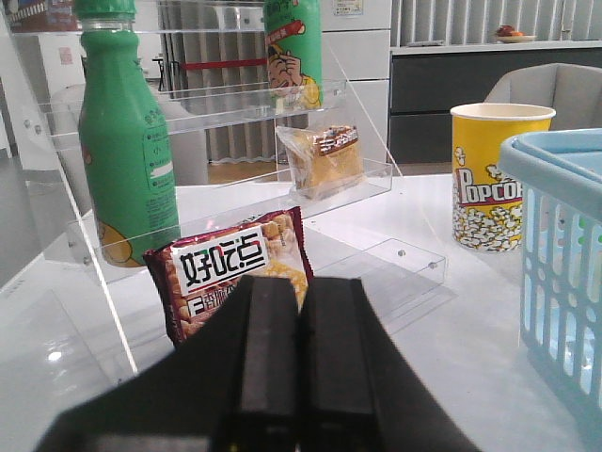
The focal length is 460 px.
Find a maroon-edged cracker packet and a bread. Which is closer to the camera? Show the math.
Maroon-edged cracker packet: at (231, 268), depth: about 36.9 cm
Bread: at (324, 161), depth: about 48.3 cm
Compare the depths: 36.9 < 48.3
Closer: maroon-edged cracker packet
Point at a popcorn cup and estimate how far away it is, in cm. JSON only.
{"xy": [489, 174], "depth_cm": 56.0}
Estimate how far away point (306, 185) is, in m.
0.498
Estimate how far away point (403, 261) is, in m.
0.587
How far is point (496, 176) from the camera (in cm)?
55.7
